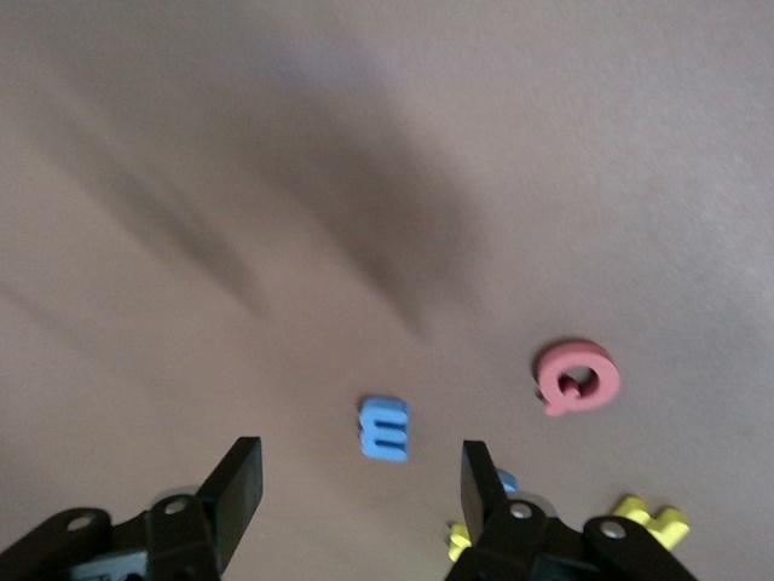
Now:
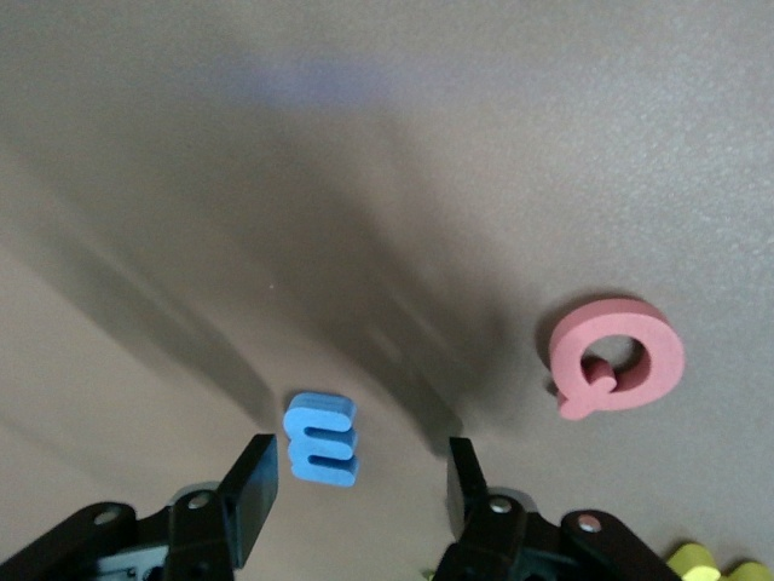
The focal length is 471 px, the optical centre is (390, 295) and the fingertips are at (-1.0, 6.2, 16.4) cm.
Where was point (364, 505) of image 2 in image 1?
[410, 475]
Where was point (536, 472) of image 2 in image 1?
[528, 450]
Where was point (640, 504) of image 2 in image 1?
[598, 470]
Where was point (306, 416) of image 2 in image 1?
[374, 413]
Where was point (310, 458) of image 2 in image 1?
[376, 442]
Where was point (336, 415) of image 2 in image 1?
[396, 412]
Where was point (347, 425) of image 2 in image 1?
[404, 419]
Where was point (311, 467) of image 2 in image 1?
[376, 448]
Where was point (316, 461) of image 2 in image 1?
[380, 444]
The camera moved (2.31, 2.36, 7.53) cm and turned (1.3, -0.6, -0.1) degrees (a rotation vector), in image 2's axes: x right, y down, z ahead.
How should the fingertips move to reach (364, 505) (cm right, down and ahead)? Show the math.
Same point in image 1: (410, 475)
Lens distortion: small
With the camera's turn undone = (410, 475) rotated by (-1.3, 0.6, 0.1) degrees = (415, 487)
Parallax in x = 415 - 364 = 51 px
Pixels from centre = 415 - 390 = 25 px
Depth = (focal length * move right - pixels from centre * move ahead) / parallax = (471 * 2.31 - 25 * 7.53) / 51 = (1088.01 - 188.25) / 51 = 899.76 / 51 = 17.6 cm
Right of the camera = (x - centre x) * depth / focal length = (364 - 390) * 17.6 / 471 = -1.0 cm
Down from the camera = (y - centre y) * depth / focal length = (505 - 295) * 17.6 / 471 = 7.8 cm
Offset = (right, down, depth) - fingertips = (-1.0, 7.8, 17.6) - (-1.0, 6.2, 16.4) = (0.0, 1.6, 1.2) cm
Between the fingers? no
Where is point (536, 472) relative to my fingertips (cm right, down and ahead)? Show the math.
Same point in image 1: (528, 450)
Lens distortion: small
With the camera's turn undone = (528, 450) rotated by (-1.3, 0.6, 0.1) degrees = (534, 463)
Parallax in y = 463 - 472 = -9 px, too small to triangulate
Estimated depth ~ 15.7 cm
Right of the camera = (x - centre x) * depth / focal length = (536 - 390) * 15.7 / 471 = 4.9 cm
Down from the camera = (y - centre y) * depth / focal length = (472 - 295) * 15.7 / 471 = 5.9 cm
Offset = (right, down, depth) - fingertips = (4.9, 5.9, 15.7) - (-1.0, 6.2, 16.4) = (5.9, -0.3, -0.7) cm
Between the fingers? no
